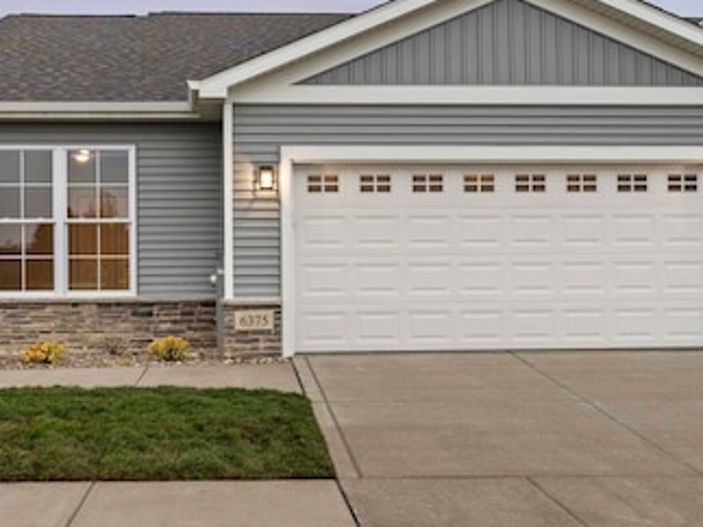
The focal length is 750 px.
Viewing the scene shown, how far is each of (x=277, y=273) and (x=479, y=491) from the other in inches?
195

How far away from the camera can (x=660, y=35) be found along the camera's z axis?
9.86 metres

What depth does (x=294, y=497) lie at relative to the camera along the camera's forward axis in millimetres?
4681

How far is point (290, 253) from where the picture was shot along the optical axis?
9.42m

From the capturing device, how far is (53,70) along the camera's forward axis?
10732mm

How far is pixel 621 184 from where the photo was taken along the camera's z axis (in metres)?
10.1

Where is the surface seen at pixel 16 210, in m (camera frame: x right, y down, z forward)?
(-4.62, -0.73, 9.93)

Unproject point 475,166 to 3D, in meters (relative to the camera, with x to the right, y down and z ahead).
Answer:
(1.56, -1.25, 9.88)

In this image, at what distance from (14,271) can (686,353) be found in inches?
349

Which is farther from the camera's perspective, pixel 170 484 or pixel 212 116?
pixel 212 116

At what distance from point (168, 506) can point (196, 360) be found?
516cm

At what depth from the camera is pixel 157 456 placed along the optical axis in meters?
5.24

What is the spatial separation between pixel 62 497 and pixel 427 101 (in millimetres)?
6753

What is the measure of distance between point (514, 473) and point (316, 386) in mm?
2900

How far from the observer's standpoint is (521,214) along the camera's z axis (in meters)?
9.98

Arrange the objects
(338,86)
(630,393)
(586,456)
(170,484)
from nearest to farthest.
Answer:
(170,484)
(586,456)
(630,393)
(338,86)

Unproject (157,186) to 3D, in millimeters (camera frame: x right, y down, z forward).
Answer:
(-2696, -1075, 10211)

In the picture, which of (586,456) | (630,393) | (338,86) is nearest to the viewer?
(586,456)

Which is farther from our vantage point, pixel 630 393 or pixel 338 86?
pixel 338 86

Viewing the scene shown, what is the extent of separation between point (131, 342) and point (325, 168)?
3560 millimetres

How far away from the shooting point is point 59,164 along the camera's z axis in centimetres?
999

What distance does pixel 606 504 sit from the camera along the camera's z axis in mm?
4818

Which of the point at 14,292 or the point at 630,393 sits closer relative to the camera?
the point at 630,393
